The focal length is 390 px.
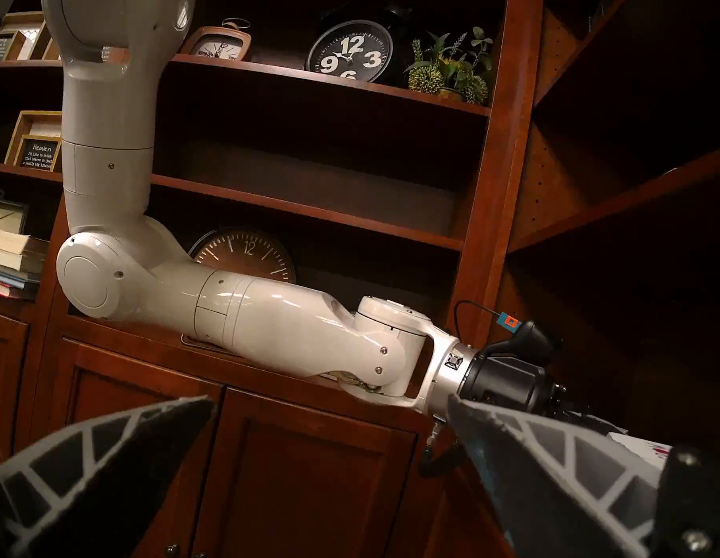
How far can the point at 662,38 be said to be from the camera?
396mm

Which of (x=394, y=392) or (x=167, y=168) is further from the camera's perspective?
(x=167, y=168)

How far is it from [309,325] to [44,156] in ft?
3.207

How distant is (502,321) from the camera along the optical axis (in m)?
0.371

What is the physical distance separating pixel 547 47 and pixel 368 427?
2.448ft

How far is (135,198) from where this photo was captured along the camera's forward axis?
1.211 ft

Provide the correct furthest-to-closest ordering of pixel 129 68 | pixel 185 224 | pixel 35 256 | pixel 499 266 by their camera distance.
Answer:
pixel 185 224
pixel 35 256
pixel 499 266
pixel 129 68

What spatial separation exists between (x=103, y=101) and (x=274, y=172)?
0.677m

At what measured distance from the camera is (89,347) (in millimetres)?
655

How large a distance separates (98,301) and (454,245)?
1.775ft

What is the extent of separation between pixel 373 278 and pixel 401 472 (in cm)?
43.5

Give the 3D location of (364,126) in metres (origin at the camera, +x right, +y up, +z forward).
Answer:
(0.013, 0.336, 0.847)

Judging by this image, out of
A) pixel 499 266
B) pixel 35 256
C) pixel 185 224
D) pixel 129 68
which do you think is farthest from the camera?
pixel 185 224

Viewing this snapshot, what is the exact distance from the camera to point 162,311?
37.7 cm

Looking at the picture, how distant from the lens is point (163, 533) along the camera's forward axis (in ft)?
2.042

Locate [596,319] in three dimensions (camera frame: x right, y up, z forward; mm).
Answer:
(401, -65, 640)

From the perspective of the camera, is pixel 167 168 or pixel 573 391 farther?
pixel 167 168

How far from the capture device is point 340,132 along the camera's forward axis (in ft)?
2.950

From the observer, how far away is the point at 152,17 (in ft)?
0.935

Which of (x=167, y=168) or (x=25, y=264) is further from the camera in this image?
(x=167, y=168)

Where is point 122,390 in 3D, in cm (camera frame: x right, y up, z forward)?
(-44.3, -20.6, 65.5)

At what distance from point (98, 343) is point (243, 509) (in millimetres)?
412

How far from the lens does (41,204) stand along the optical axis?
0.901 meters
